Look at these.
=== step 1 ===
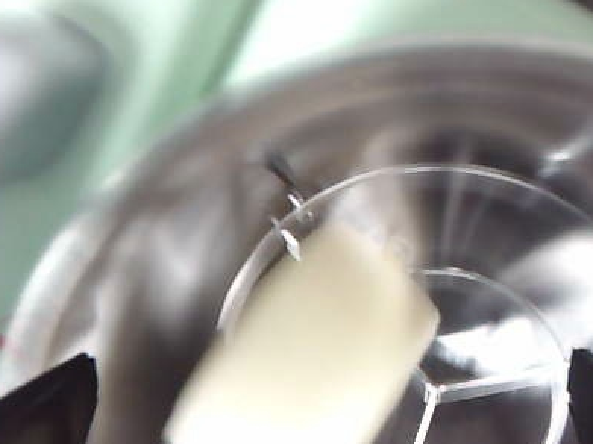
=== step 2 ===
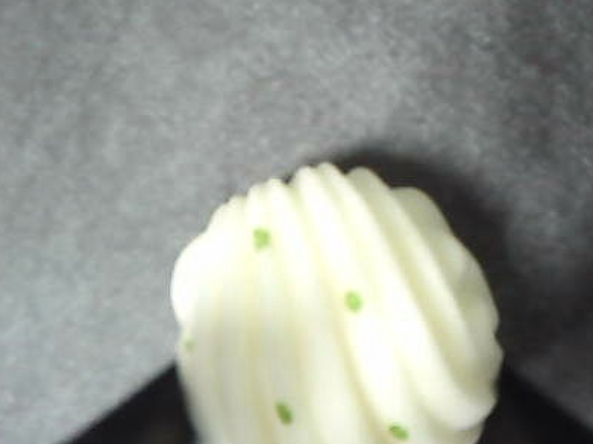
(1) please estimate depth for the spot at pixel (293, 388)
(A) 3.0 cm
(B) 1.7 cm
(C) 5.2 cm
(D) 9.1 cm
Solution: D
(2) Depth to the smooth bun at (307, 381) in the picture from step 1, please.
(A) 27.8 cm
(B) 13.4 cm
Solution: B
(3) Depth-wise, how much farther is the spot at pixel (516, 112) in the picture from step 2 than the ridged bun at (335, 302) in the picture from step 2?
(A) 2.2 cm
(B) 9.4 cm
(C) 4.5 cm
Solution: A
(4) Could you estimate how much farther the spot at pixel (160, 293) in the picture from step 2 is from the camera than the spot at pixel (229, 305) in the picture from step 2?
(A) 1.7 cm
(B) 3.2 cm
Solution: B
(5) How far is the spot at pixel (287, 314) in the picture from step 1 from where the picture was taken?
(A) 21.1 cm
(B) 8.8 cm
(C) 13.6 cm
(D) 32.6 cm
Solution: C
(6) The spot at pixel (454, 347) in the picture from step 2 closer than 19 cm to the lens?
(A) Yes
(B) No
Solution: A
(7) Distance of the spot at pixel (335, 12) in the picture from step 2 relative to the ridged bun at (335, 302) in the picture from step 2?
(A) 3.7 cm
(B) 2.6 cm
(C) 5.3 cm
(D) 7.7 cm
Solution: C
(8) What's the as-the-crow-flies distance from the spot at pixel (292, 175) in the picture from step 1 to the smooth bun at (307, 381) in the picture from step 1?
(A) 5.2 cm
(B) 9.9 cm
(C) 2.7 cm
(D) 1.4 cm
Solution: A
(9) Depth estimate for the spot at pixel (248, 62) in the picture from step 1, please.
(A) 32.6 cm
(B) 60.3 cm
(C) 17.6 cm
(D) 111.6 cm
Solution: C
